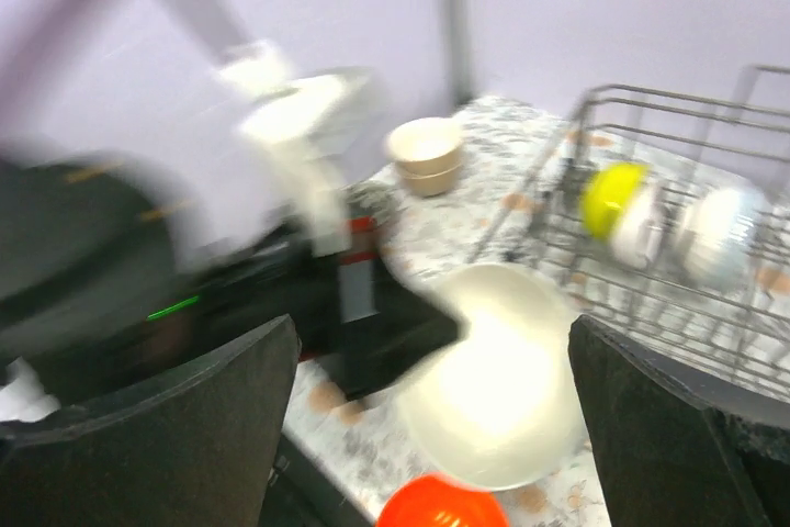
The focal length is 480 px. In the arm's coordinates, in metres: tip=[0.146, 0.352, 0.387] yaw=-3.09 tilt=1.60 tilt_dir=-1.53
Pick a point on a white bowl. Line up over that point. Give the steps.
White bowl: pixel (489, 411)
Going straight down, the gripper lands at: (477, 472)
Offset right in the picture ≈ 0.009 m
Offset up in the picture ≈ 0.037 m
Picture right, in the arm's axes = (cos(yaw), sin(yaw)) = (cos(-3.09), sin(-3.09)) = (-0.999, -0.052)
Picture up, in the arm's axes = (-sin(yaw), cos(yaw)) = (0.052, -0.999)
Move = offset right × picture right + offset up × picture up = 0.009 × (-0.999, -0.052) + 0.037 × (0.052, -0.999) = (-0.007, -0.037) m
New position = tip + move = (0.146, 0.352) + (-0.007, -0.037) = (0.139, 0.315) m
Length of the move = √((-0.007)² + (-0.037)²) = 0.038 m
Lined up before the move (within 0.02 m)? 0.038 ≥ 0.02, so no
